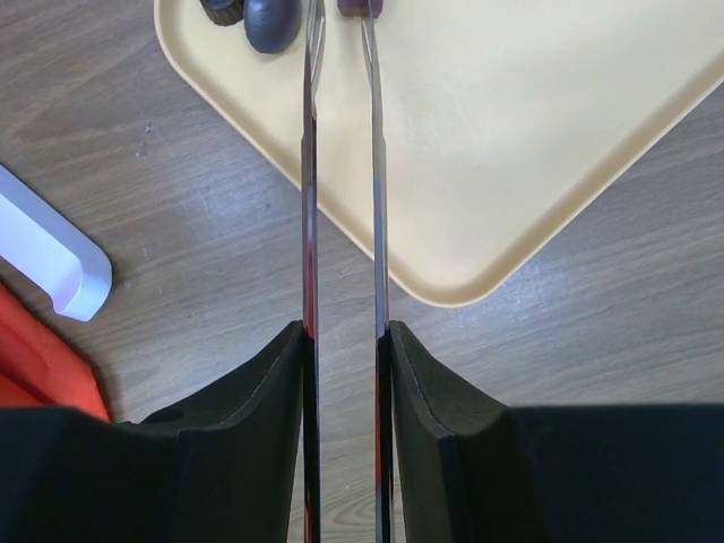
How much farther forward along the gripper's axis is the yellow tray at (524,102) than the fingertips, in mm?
129 mm

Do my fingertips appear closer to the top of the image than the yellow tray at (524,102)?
no

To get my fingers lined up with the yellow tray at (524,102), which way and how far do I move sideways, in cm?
8.8 cm to the right

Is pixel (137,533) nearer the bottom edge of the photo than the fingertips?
yes

